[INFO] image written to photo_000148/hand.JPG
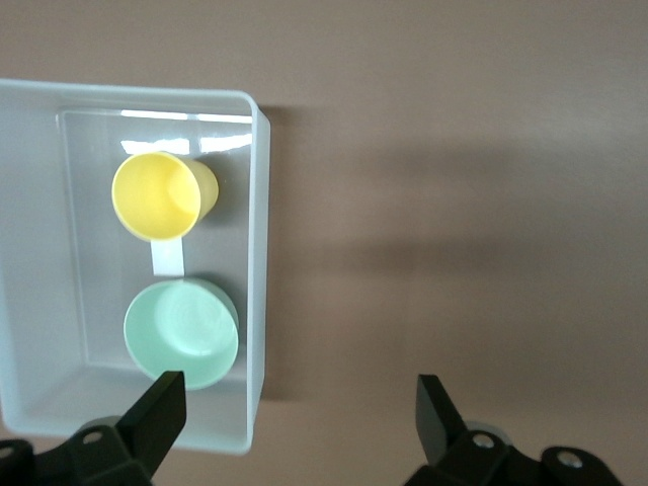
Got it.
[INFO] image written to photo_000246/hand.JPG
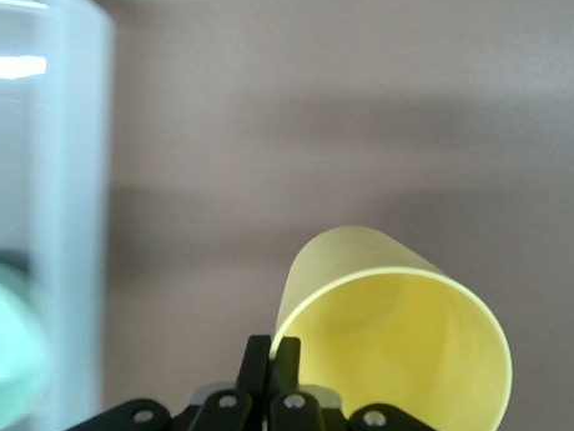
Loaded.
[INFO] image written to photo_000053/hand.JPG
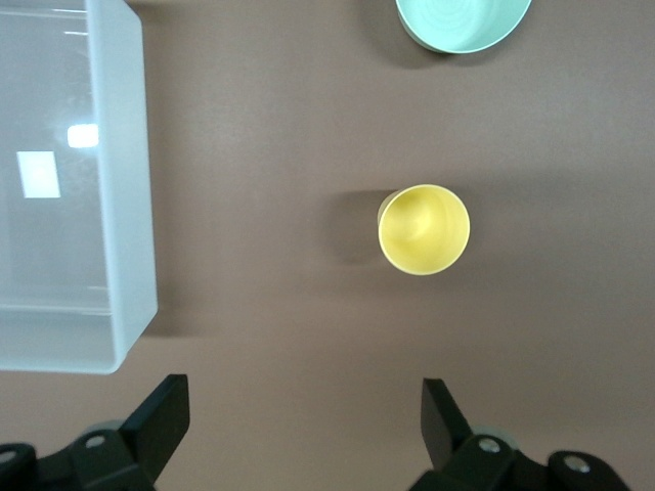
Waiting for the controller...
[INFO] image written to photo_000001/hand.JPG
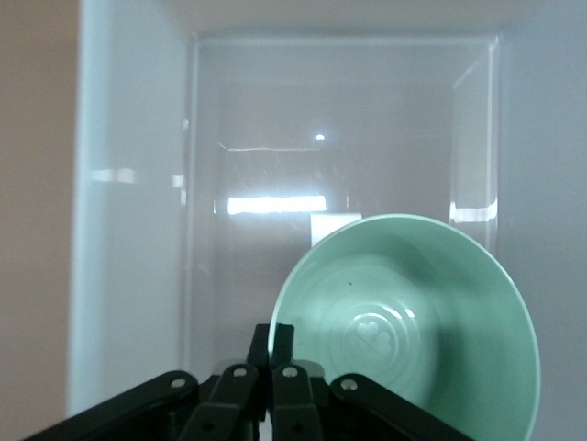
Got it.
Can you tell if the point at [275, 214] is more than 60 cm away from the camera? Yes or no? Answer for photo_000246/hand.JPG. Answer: no
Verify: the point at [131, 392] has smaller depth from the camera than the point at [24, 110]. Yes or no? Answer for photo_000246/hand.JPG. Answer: no
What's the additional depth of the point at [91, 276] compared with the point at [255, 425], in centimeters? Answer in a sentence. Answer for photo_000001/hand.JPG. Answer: I'd say 5.3 cm.
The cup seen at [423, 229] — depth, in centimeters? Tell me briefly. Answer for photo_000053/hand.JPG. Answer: 40.8 cm or so.
